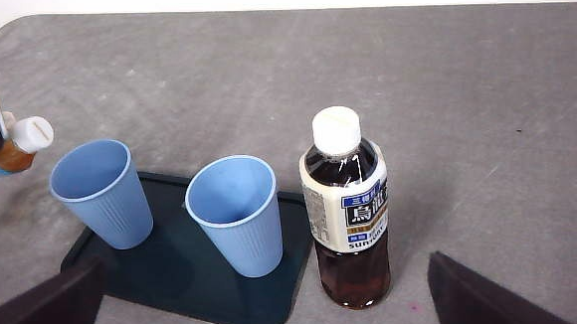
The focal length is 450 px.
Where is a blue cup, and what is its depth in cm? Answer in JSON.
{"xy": [96, 182], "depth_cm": 49.4}
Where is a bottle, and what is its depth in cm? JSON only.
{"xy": [343, 169], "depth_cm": 29.7}
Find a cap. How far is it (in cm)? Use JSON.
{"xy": [334, 124], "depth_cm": 29.0}
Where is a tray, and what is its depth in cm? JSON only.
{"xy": [175, 271], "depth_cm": 47.3}
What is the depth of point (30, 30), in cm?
95.4
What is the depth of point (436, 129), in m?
0.55
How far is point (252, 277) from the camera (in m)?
0.45
